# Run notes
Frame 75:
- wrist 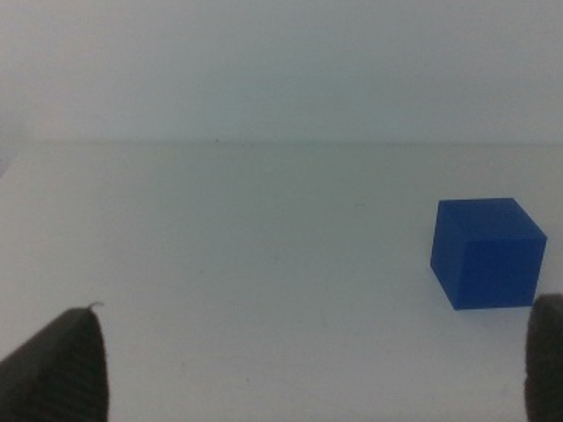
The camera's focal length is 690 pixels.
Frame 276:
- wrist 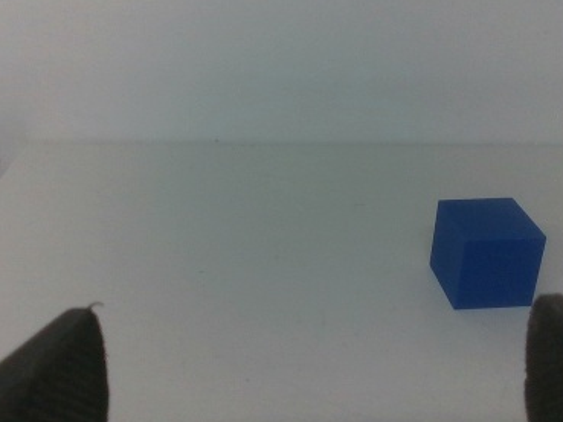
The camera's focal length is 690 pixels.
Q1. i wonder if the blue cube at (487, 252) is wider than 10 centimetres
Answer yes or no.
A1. No

